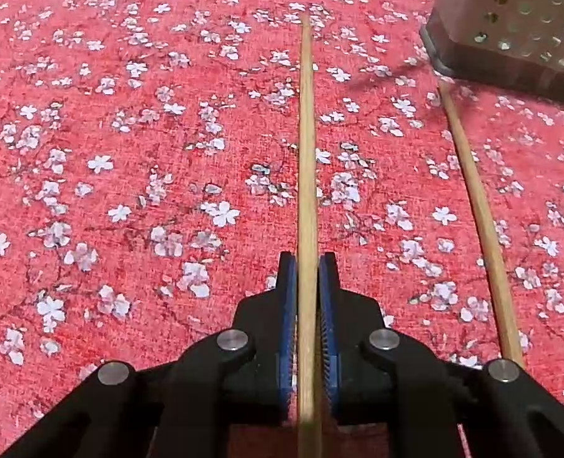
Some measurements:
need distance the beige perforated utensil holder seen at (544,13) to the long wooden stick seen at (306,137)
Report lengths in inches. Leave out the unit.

6.6

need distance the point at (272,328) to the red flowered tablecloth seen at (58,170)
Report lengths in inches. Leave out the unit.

4.7

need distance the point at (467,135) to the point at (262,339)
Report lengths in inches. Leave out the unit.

6.3

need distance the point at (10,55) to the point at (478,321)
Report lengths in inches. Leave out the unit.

11.2

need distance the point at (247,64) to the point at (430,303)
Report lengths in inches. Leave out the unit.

5.8

